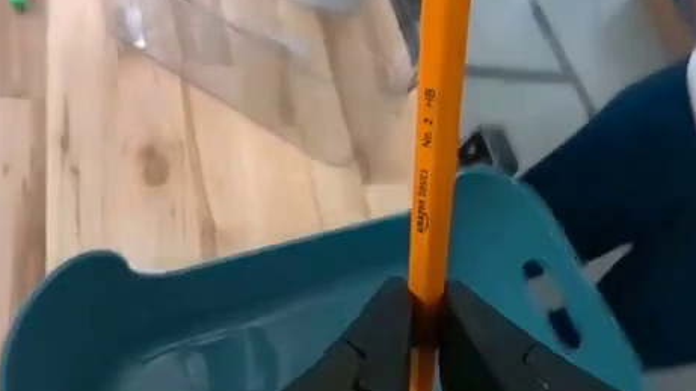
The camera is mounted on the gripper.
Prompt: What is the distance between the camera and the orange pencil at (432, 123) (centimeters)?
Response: 8.2

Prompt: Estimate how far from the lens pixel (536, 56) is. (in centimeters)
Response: 216.1

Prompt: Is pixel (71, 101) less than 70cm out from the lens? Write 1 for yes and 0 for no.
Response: 1

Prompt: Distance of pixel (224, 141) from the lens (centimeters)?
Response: 39.0

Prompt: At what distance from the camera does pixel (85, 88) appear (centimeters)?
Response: 37.4

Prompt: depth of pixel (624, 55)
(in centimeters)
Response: 245.2

